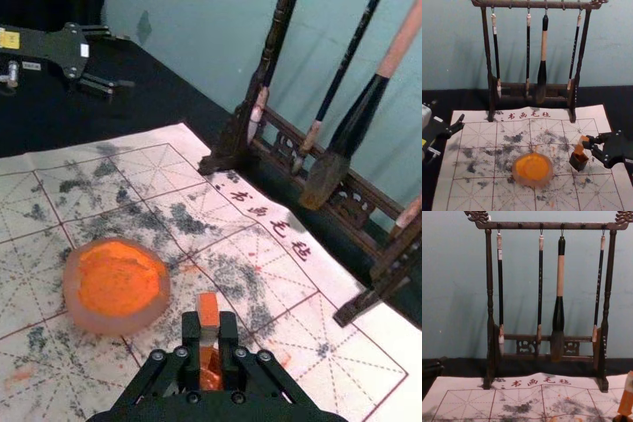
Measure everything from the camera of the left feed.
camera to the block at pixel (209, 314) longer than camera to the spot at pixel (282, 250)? No
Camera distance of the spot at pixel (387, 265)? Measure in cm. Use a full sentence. Looking through the camera, the spot at pixel (387, 265) is about 32.0 cm away.
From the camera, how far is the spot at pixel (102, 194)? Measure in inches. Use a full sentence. From where the picture was taken, the spot at pixel (102, 194) is about 16.0 in away.
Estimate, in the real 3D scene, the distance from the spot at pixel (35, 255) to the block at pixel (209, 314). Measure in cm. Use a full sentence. The actual distance between the spot at pixel (35, 255) and the block at pixel (209, 314) is close to 24.2 cm.
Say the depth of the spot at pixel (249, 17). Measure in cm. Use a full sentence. The distance from the camera to the spot at pixel (249, 17) is 54.6 cm.
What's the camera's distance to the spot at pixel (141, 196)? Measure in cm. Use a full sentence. Along the camera's viewing axis, the spot at pixel (141, 196) is 41.7 cm out.
